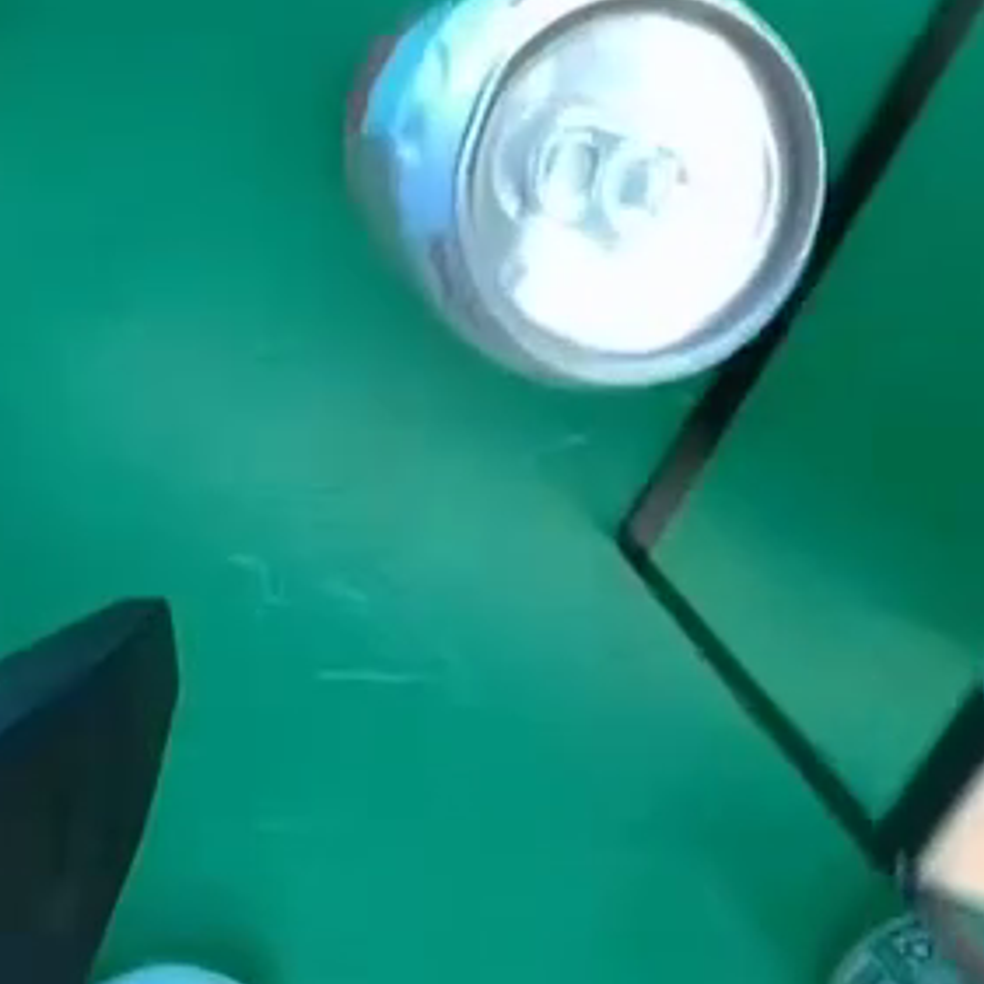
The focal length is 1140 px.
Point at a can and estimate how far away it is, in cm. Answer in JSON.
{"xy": [586, 124], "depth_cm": 15.4}
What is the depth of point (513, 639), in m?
0.314
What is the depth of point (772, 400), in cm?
31.1
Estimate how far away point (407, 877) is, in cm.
32.9
